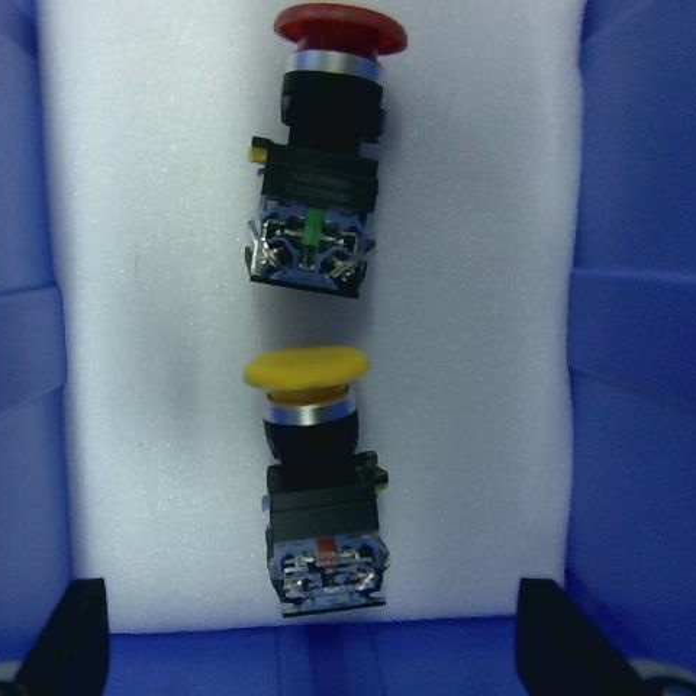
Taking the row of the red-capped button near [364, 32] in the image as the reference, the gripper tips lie below it.
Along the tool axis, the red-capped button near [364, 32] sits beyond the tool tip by 31mm.
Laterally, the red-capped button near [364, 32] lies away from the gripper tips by 13mm to the right.
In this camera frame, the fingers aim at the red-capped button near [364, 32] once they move up.
